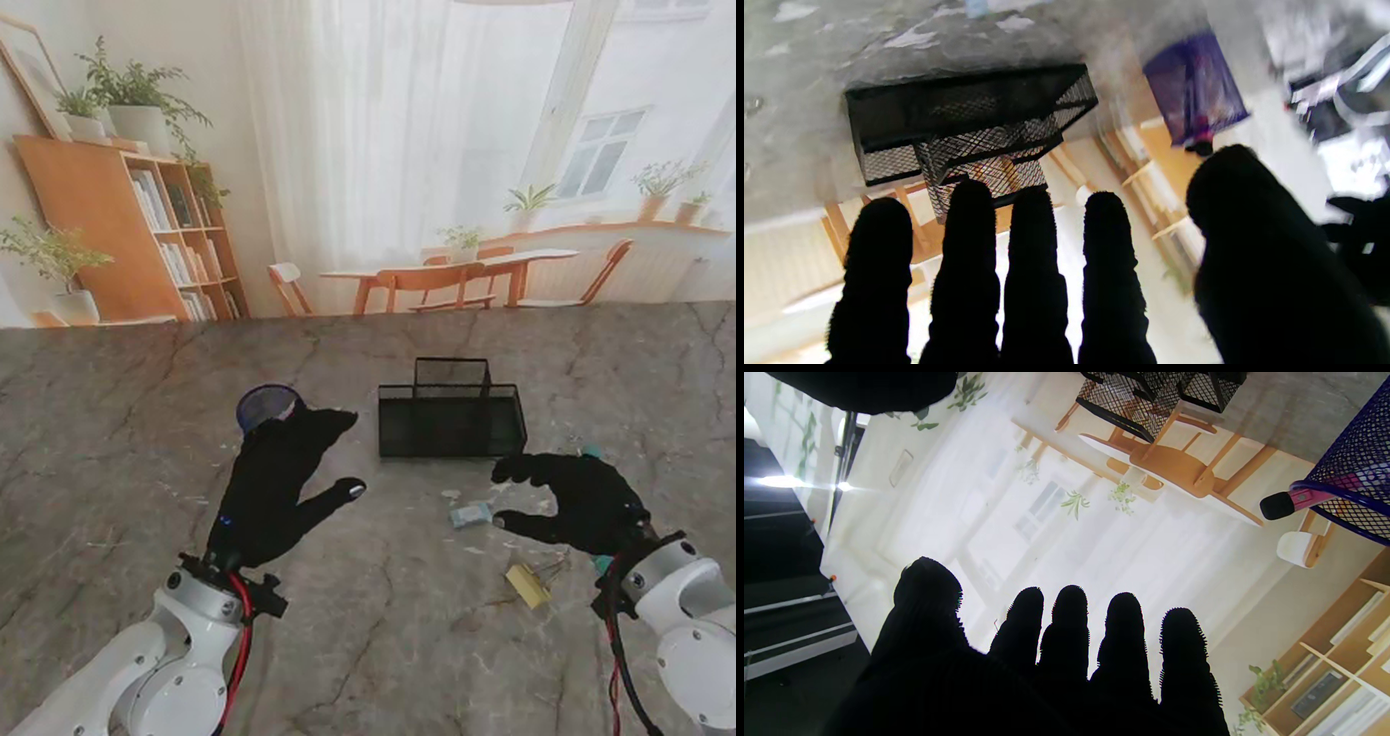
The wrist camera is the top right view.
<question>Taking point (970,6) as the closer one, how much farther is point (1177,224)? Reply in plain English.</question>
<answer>The depth offset of point (1177,224) relative to point (970,6) is 48.4 centimeters.</answer>
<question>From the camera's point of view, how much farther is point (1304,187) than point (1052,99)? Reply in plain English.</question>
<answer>From the camera, point (1304,187) is more distant than point (1052,99) by 57.5 centimeters.</answer>
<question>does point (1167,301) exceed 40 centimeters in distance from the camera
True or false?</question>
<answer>true</answer>
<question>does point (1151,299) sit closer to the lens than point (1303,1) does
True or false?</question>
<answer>false</answer>
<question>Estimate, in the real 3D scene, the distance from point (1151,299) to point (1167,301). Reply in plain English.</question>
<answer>In the real scene, point (1151,299) and point (1167,301) are separated by 3.3 centimeters, point to point.</answer>
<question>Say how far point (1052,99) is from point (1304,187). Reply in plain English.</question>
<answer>The actual distance between point (1052,99) and point (1304,187) is close to 83.7 centimeters.</answer>
